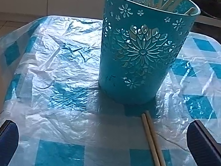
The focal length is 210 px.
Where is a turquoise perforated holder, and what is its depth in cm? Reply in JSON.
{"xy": [143, 43], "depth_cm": 25.9}
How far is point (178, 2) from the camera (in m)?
0.30
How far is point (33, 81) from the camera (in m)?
0.33
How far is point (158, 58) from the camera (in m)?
0.27
